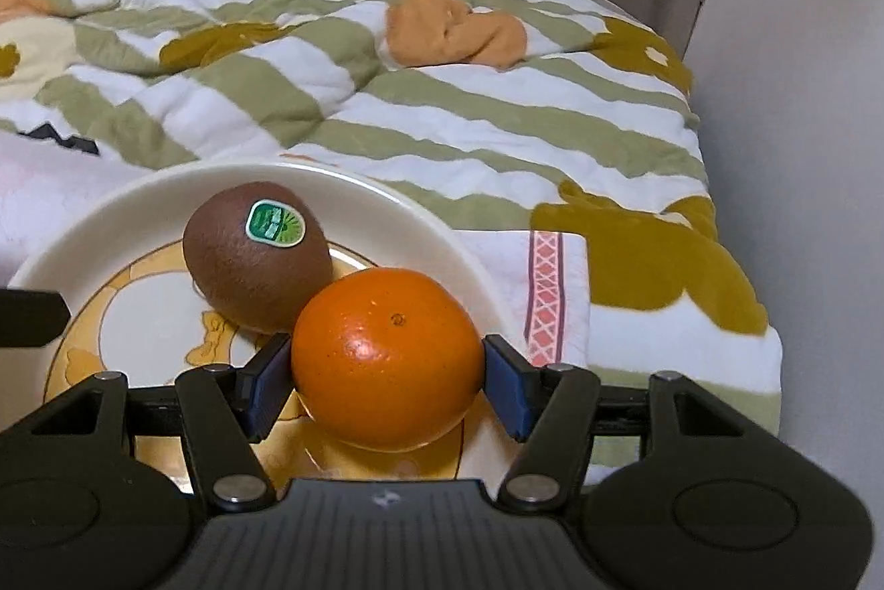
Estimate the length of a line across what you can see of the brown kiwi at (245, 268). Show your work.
Actual size ~ 5.2 cm
Opposite edges: (213, 307), (303, 199)
Size in the image = sqrt((303 - 213)**2 + (307 - 199)**2) = 141 px
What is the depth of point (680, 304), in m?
0.316
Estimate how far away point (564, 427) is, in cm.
7.2
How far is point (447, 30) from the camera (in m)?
0.687
